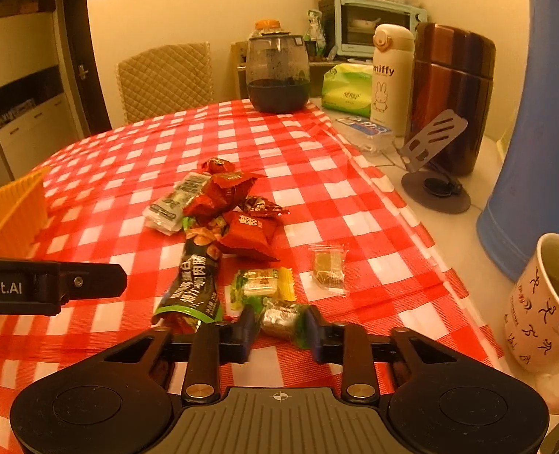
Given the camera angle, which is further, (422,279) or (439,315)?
(422,279)

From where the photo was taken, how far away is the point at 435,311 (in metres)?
0.163

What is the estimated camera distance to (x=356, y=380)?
59 millimetres

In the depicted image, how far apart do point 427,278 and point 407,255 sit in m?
0.027

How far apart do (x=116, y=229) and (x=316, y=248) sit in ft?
0.686

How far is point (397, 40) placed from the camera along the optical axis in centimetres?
31.3

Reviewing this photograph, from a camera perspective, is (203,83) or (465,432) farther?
(203,83)

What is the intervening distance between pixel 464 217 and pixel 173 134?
484 millimetres

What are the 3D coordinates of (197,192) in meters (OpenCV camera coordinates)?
(-0.081, -0.035, 0.262)

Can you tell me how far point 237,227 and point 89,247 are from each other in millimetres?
176

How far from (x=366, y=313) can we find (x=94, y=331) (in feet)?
0.663

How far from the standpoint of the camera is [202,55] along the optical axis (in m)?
0.996

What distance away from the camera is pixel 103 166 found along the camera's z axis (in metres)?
0.404

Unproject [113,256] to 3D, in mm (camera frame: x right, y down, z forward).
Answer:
(-160, 26, 228)

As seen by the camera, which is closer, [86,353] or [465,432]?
[465,432]

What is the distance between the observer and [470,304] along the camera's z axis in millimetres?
164

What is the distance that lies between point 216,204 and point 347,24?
1.145 meters

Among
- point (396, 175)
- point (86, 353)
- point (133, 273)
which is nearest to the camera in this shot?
point (86, 353)

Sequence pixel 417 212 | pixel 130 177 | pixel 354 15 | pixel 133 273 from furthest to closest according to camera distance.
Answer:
pixel 354 15 > pixel 130 177 > pixel 417 212 > pixel 133 273

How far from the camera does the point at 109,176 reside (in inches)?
14.33

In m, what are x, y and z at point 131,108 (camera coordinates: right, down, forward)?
(-0.670, -0.553, 1.041)

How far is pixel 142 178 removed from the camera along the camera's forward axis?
1.111 ft

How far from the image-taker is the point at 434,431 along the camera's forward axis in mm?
36
